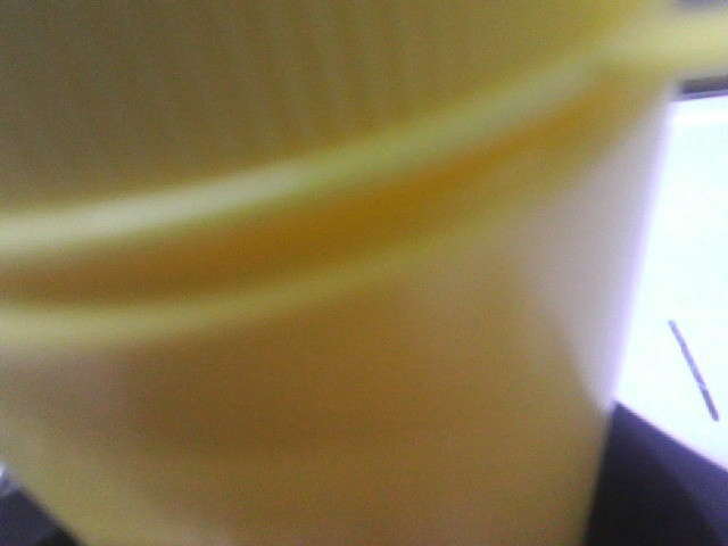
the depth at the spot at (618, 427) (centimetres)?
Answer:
9 centimetres.
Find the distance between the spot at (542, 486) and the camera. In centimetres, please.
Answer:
12 centimetres.
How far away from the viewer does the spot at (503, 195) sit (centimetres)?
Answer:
25 centimetres.
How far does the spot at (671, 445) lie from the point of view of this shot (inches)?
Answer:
3 inches.
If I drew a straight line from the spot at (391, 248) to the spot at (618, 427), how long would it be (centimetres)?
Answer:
16 centimetres.
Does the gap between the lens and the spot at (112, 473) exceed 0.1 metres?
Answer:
No.
